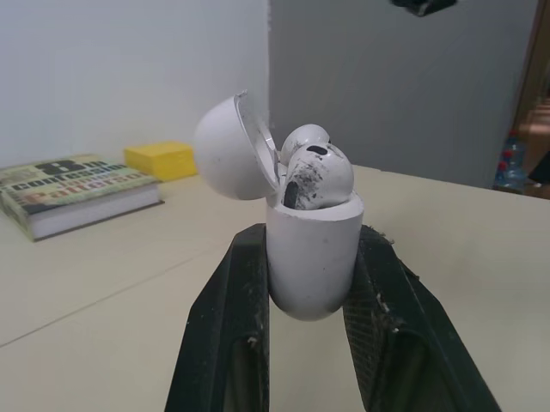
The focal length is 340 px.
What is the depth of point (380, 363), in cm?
6.1
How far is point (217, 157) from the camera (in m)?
0.063
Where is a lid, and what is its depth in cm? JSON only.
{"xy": [234, 146], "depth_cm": 6.1}
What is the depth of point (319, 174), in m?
0.066
